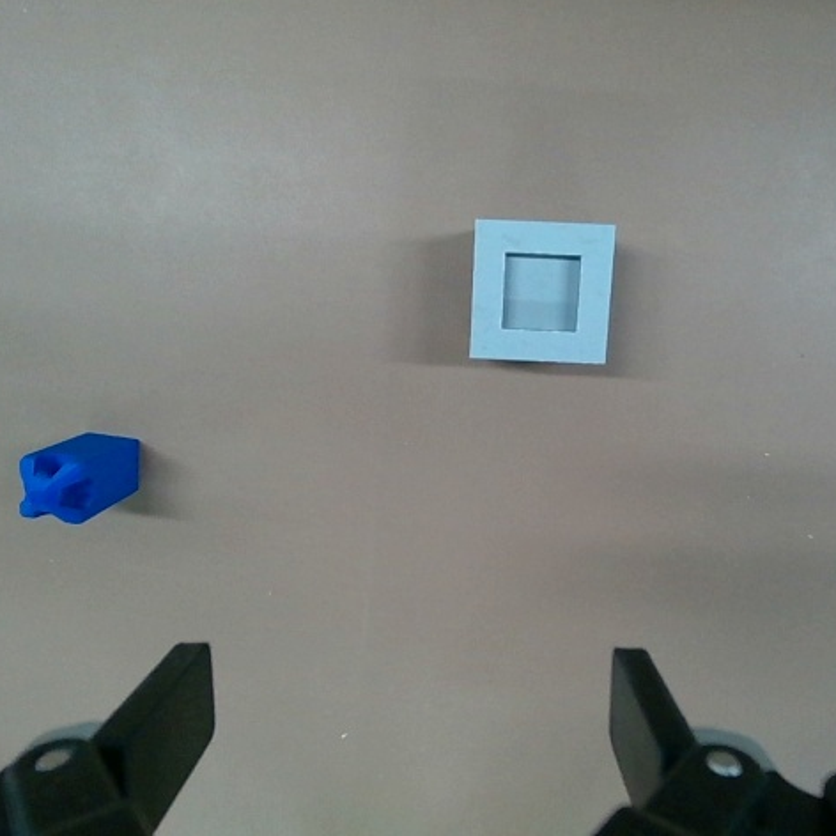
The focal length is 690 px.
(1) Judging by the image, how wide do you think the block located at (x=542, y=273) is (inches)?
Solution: around 3.5 in
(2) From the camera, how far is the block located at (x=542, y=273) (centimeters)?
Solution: around 45.6 cm
